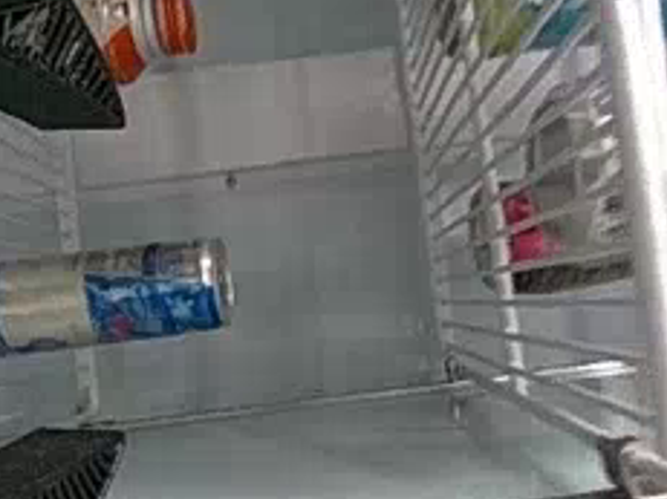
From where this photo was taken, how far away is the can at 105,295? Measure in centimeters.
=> 33.0 cm
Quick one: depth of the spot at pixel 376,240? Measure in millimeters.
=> 503 mm
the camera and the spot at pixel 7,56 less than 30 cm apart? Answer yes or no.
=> yes
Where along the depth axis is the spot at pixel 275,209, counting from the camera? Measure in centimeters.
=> 50.5 cm
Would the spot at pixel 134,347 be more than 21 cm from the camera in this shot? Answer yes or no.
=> yes
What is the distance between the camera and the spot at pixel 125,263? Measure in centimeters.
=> 33.5 cm
